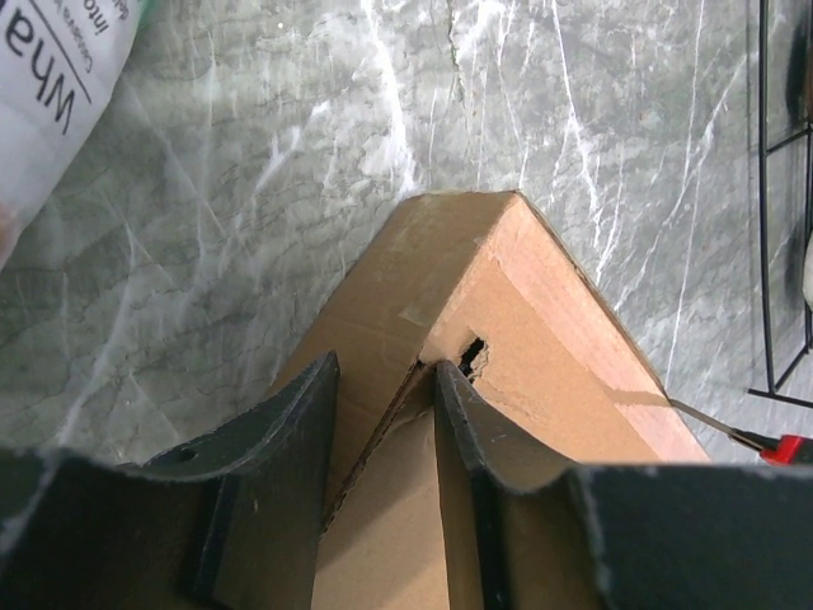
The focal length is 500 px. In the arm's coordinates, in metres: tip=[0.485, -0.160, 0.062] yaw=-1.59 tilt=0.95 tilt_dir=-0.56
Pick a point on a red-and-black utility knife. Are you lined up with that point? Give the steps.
Red-and-black utility knife: at (792, 450)
Where the gripper would land if lowered straight down: (385, 367)
Gap right in the picture: about 0.146 m
Gap up in the picture: about -0.039 m
Picture right, in the arm's axes = (cos(yaw), sin(yaw)) = (cos(-1.59), sin(-1.59)) = (-0.019, -1.000)
Picture up, in the arm's axes = (-sin(yaw), cos(yaw)) = (1.000, -0.019)
Move = gap right * picture right + gap up * picture up = 0.146 * (-0.019, -1.000) + (-0.039) * (1.000, -0.019) = (-0.042, -0.145) m
New position = tip + move = (0.485, -0.160) + (-0.042, -0.145) = (0.443, -0.305) m
Distance to move = sqrt((-0.042)^2 + (-0.145)^2) = 0.151 m
Lined up (within 0.02 m)? 0.151 >= 0.02, so no
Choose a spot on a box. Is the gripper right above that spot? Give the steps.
Box: at (466, 280)
Where the gripper would land if lowered straight down: (385, 367)
Gap right in the picture: about 0.018 m
Gap up in the picture: about 0.026 m
Picture right, in the arm's axes = (cos(yaw), sin(yaw)) = (cos(-1.59), sin(-1.59)) = (-0.019, -1.000)
Picture up, in the arm's axes = (-sin(yaw), cos(yaw)) = (1.000, -0.019)
Move = gap right * picture right + gap up * picture up = 0.018 * (-0.019, -1.000) + 0.026 * (1.000, -0.019) = (0.026, -0.018) m
New position = tip + move = (0.485, -0.160) + (0.026, -0.018) = (0.511, -0.178) m
Distance to move = sqrt(0.026^2 + (-0.018)^2) = 0.032 m
Lined up (within 0.02 m)? 0.032 >= 0.02, so no
